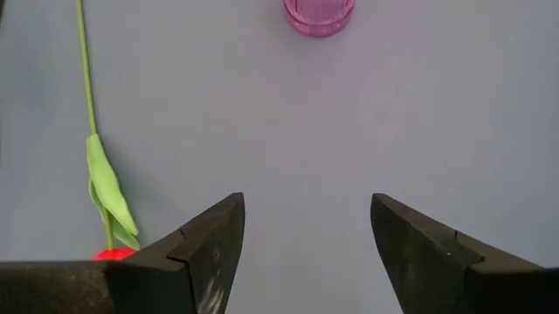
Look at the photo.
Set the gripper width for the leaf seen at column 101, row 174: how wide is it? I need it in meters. 0.018 m
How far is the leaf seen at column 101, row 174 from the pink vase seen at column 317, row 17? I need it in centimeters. 22.0 cm
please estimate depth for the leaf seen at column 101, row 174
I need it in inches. 9.1 in
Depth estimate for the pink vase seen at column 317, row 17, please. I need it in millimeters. 231 mm
